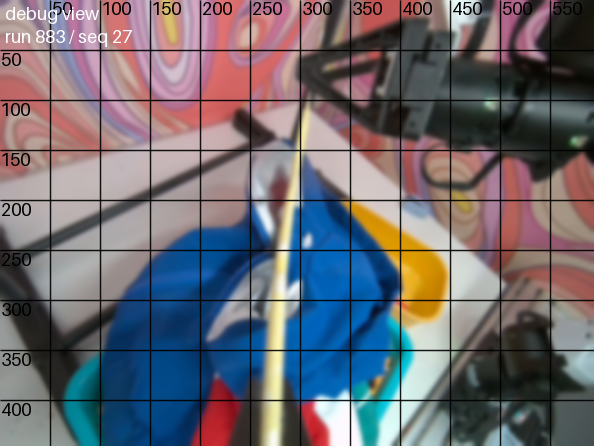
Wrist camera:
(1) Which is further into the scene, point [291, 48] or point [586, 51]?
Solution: point [291, 48]
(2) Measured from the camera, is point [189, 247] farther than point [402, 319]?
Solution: no
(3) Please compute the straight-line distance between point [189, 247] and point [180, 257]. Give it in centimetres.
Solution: around 1.6 cm
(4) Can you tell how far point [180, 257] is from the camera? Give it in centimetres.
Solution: around 31.9 cm
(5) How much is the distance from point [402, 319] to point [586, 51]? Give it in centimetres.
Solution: around 39.0 cm
